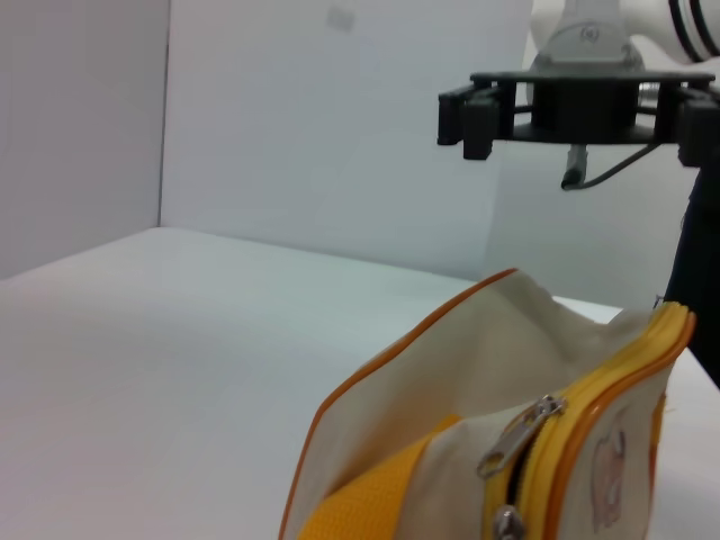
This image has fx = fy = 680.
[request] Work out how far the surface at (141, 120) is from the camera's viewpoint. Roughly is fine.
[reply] 0.76 m
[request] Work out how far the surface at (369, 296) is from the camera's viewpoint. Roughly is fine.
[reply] 0.67 m
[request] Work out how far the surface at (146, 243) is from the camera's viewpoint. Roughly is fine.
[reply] 0.76 m
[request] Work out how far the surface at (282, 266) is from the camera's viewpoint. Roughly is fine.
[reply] 0.74 m
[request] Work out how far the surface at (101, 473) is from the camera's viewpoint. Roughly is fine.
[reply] 0.34 m
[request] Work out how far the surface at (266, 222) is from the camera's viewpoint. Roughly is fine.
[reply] 0.82 m
